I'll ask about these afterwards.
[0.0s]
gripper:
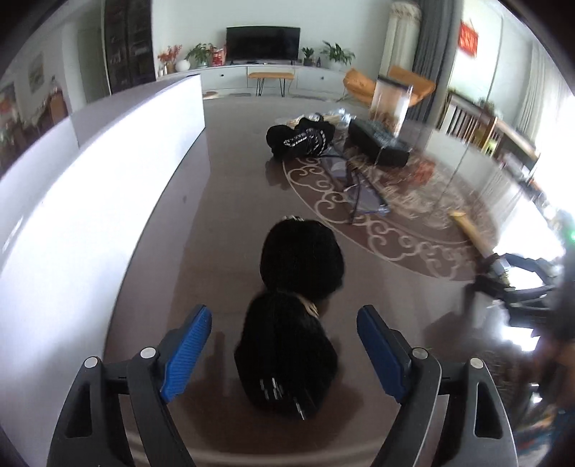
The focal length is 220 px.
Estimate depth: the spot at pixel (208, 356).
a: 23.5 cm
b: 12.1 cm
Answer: b
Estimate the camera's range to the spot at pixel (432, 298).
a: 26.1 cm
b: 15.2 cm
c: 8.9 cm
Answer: b
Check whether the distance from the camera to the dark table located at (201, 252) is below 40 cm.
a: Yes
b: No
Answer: a
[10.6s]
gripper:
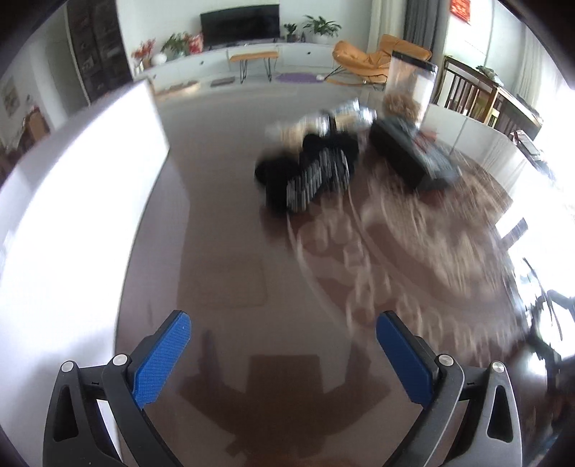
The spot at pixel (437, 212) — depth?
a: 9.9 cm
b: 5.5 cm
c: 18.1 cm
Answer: c
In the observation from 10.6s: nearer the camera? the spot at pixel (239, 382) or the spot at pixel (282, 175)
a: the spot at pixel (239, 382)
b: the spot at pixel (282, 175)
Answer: a
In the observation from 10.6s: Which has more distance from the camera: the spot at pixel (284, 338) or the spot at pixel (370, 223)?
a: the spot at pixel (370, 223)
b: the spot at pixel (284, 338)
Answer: a
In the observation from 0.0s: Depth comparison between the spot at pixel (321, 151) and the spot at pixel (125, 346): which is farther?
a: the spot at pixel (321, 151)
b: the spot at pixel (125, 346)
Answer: a
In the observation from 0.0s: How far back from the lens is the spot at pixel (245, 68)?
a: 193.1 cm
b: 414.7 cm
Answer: a
